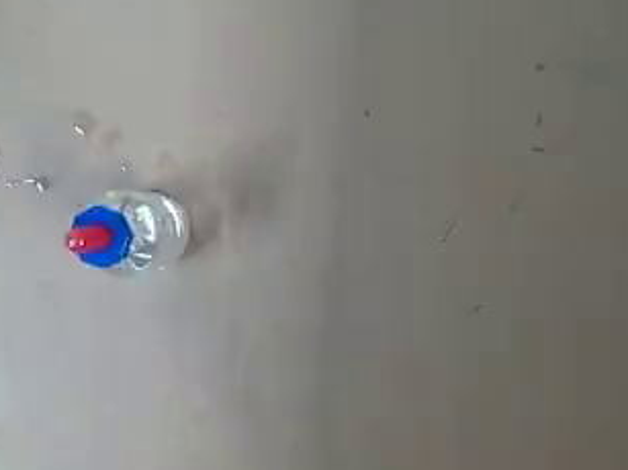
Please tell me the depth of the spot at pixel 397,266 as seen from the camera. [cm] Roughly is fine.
I'd say 56 cm.
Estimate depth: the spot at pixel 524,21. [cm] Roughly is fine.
Estimated at 54 cm.
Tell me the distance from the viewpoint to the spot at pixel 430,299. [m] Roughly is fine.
Depth: 0.56 m.
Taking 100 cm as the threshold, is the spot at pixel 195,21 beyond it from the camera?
no
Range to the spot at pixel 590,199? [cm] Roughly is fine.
Roughly 54 cm from the viewpoint.
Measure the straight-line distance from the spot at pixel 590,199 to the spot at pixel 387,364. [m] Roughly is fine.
About 0.18 m apart.
